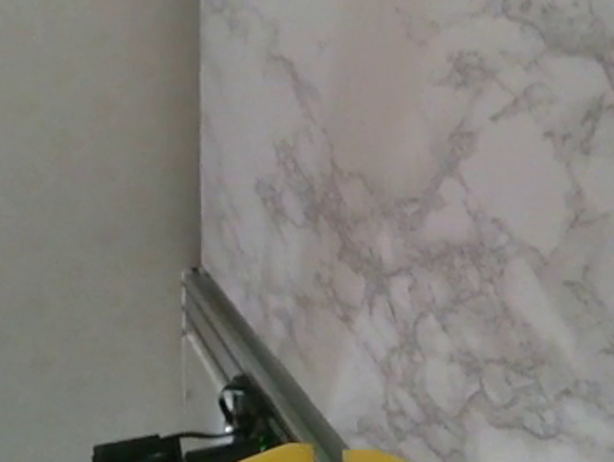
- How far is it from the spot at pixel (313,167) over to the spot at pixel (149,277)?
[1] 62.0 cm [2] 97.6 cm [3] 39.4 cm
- [3]
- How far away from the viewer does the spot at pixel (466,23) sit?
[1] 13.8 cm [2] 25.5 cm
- [2]
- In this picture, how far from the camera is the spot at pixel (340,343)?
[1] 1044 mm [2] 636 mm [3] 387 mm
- [3]
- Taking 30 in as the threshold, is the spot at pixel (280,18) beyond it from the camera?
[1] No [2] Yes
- [1]
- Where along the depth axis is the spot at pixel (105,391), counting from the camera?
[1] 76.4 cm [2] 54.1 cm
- [1]
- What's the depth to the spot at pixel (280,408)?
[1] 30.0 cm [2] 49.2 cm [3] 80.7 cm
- [2]
